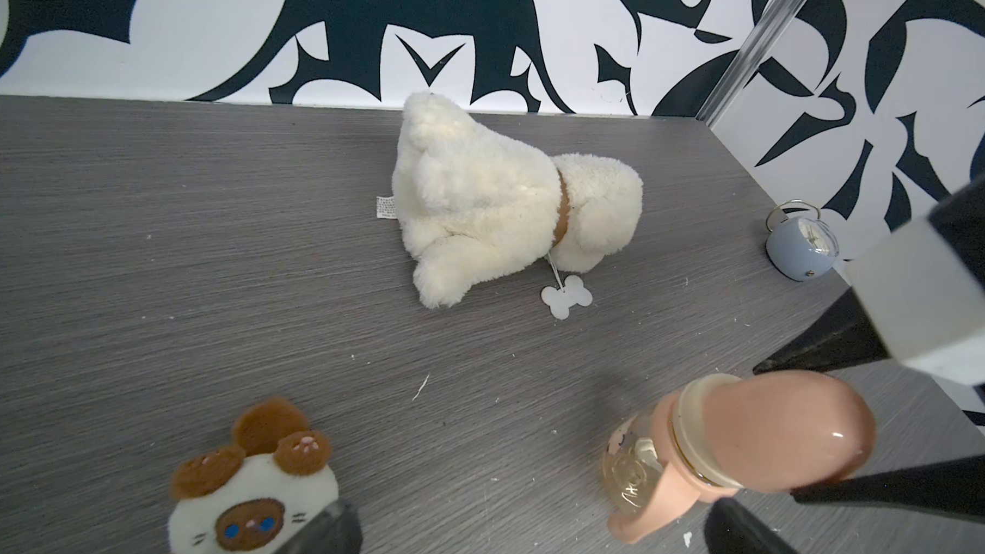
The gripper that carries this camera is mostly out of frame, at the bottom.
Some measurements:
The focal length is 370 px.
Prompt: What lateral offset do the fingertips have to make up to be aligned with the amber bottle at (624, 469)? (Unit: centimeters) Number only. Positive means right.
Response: +6.8

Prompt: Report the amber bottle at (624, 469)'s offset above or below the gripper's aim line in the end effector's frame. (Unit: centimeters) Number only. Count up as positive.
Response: -11.7

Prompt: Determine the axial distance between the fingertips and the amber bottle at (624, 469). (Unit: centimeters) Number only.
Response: 11.8

